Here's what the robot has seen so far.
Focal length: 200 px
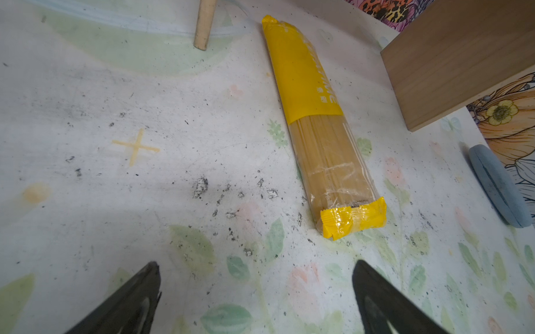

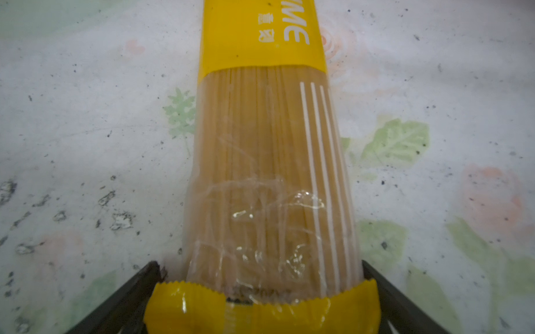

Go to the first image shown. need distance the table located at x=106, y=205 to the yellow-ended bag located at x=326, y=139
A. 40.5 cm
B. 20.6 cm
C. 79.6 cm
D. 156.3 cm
B
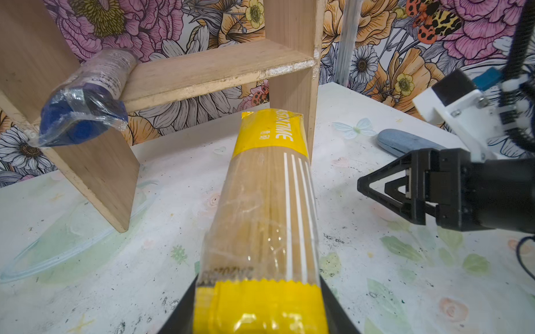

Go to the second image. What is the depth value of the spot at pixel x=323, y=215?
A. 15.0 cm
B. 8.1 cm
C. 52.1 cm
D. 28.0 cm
B
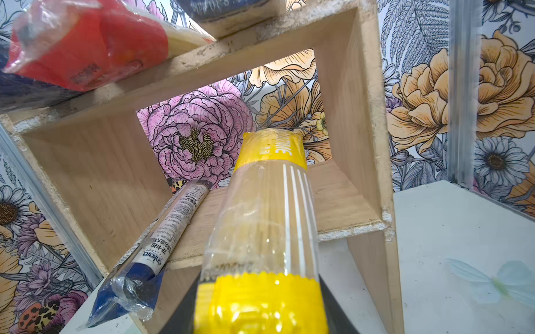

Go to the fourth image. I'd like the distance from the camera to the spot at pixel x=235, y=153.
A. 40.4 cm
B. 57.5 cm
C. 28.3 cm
B
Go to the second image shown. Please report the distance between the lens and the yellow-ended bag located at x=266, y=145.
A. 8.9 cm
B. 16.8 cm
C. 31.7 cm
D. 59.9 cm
A
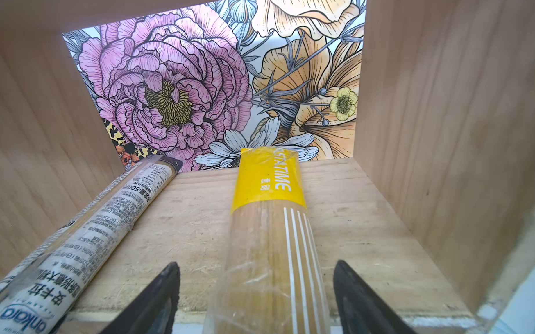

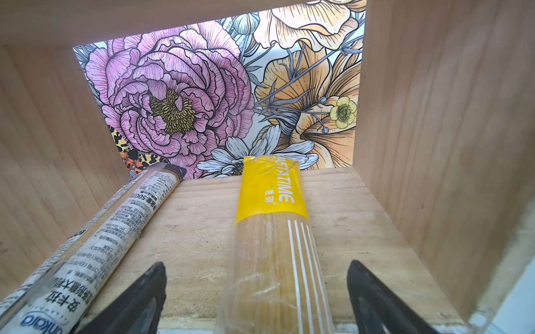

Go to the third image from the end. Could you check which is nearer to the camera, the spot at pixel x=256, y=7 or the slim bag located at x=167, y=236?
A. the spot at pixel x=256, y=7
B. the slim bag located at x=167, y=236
A
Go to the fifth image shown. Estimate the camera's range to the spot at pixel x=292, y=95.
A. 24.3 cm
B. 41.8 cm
B
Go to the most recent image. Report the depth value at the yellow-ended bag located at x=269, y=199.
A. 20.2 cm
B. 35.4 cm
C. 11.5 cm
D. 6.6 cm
A
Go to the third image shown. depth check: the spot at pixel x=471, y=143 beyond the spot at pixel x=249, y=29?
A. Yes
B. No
B
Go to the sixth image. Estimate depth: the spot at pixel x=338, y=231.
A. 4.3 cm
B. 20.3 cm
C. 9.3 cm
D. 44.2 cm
B
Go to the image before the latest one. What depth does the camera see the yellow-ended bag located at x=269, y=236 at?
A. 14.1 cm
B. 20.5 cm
A
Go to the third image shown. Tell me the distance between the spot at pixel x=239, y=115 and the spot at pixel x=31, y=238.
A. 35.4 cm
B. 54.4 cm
B
